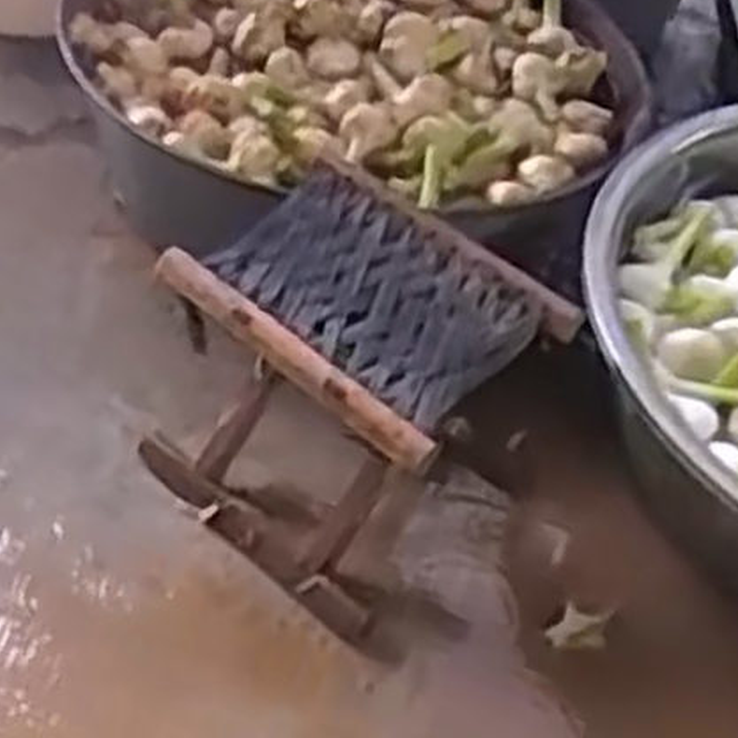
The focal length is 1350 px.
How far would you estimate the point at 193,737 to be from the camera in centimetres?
110.9

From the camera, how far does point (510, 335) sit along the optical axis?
107.8 cm

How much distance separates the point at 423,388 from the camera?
1058mm

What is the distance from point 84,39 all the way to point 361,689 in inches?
28.25

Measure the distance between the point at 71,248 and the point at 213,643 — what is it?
19.35 inches

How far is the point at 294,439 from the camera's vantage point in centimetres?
122.3

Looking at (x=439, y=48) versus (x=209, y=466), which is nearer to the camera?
(x=209, y=466)

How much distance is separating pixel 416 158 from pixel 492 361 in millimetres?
338

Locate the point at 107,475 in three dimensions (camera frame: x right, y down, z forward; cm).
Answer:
(-24.2, 9.9, 123.6)

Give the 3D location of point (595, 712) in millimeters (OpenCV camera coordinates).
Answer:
(184, 282, 1161)

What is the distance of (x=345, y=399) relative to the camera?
3.338ft

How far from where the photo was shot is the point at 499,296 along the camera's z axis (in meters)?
1.092

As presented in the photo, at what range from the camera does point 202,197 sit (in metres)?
1.398

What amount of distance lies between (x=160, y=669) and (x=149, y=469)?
7.57 inches

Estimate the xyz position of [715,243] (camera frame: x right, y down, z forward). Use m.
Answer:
(0.314, -0.116, 1.270)

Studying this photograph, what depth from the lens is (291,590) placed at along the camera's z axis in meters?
1.180

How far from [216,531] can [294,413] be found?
0.128 metres

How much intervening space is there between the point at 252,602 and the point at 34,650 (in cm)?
19.0

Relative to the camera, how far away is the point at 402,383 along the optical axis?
3.456 feet

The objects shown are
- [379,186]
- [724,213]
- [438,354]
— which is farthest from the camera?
[724,213]

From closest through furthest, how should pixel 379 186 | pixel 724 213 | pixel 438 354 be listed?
pixel 438 354, pixel 379 186, pixel 724 213

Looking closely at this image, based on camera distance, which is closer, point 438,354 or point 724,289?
point 438,354
